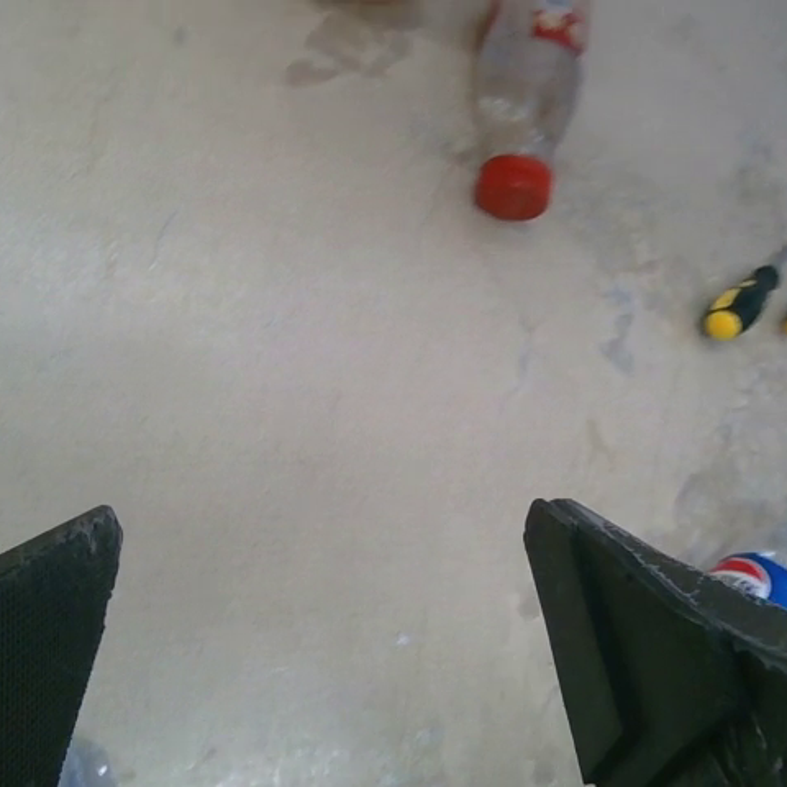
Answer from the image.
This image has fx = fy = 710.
Given the gripper's current pointing direction, how far ahead of the fingertips is the yellow-and-black screwdriver seen at (732, 315)?
A) 53.7 centimetres
B) 27.1 centimetres
B
Given the gripper's current pointing direction, how far ahead of the fingertips is the bottle seen at (533, 40)?
A) 31.6 centimetres
B) 5.9 centimetres
C) 18.1 centimetres
D) 10.3 centimetres
A
Given the gripper's current pointing direction, how far ahead of the fingertips is the red cap seen at (514, 176)?
A) 46.0 centimetres
B) 25.4 centimetres
B
Is the closest approach of the TCP's axis to the red cap seen at (514, 176) within 5 centimetres?
A) Yes
B) No
B
Which direction and how far sideways to align the fingertips with the yellow-and-black screwdriver seen at (732, 315)?
A) left 24.8 centimetres
B) right 24.8 centimetres
B
Is the gripper more to the left than the bottle seen at (533, 40) is?
A) Yes
B) No
A
